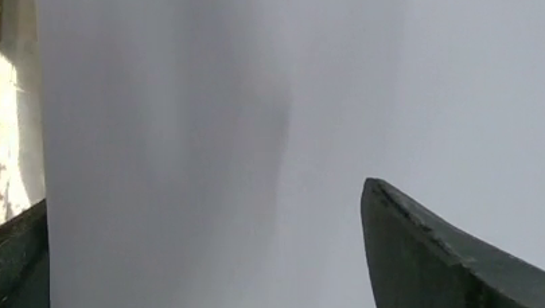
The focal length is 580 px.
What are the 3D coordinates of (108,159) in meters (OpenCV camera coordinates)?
(-0.058, 0.002, 0.203)

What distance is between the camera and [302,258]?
0.802 feet

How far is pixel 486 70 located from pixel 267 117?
0.294 feet

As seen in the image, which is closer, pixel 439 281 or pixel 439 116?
pixel 439 281

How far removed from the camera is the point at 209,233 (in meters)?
0.23

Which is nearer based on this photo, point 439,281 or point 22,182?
point 439,281

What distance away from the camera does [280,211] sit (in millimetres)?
234

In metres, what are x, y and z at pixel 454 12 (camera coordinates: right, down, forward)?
(0.068, -0.054, 0.219)

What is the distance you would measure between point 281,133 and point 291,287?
0.07 meters

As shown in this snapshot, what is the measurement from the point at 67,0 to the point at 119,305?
0.387ft

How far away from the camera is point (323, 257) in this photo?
0.25 meters

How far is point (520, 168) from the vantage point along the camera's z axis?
0.25 m

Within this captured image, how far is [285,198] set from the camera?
232 mm

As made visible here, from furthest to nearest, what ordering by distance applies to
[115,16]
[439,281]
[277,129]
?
[277,129]
[115,16]
[439,281]

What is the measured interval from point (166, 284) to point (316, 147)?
0.261ft

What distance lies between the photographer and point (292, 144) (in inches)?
8.83

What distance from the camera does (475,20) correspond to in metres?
0.22

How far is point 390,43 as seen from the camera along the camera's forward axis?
0.716 feet

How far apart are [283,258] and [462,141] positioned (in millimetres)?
87

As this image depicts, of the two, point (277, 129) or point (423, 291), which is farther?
point (277, 129)

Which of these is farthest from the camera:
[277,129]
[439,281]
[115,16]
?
[277,129]

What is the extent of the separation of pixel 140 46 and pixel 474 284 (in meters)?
0.14

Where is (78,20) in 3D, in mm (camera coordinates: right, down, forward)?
(-65, -45, 190)
